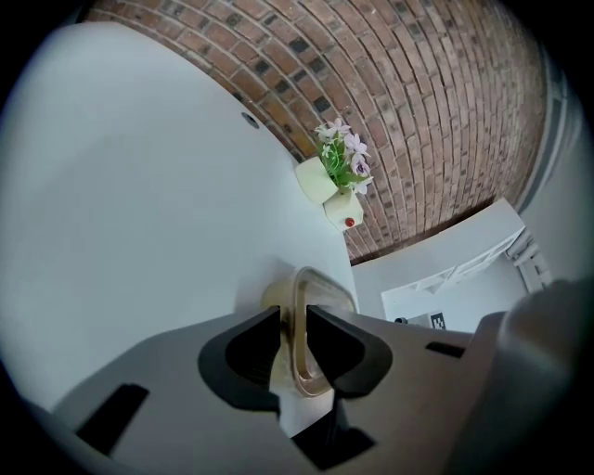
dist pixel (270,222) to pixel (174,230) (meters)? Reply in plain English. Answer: It comes to 0.125 m.
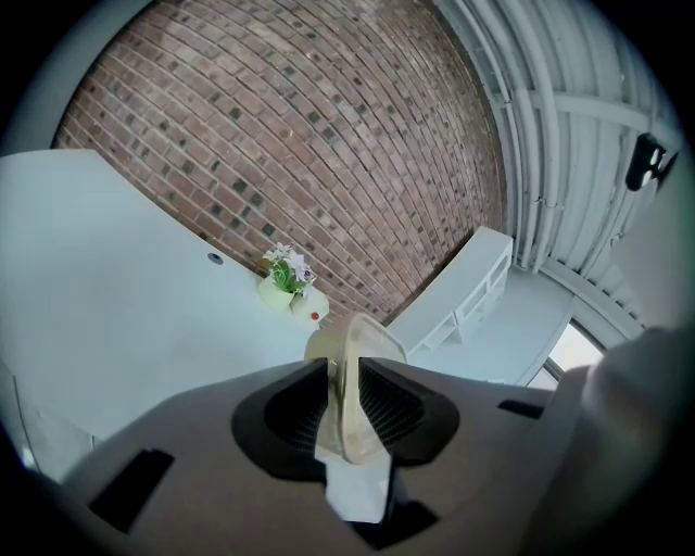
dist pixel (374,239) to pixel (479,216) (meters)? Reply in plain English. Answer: It comes to 0.978 m.
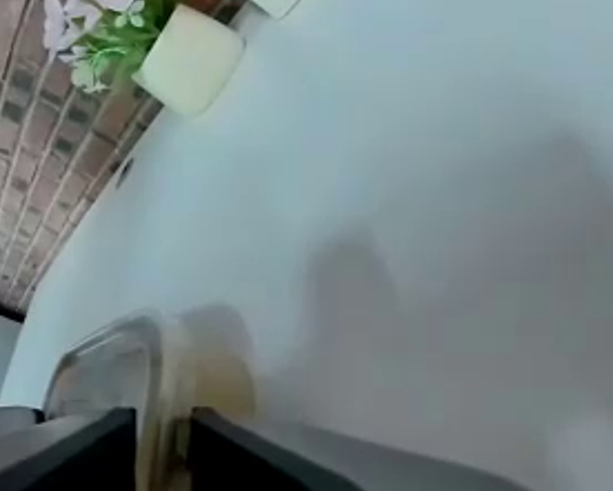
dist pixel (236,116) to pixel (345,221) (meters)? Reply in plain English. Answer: It comes to 0.159 m.
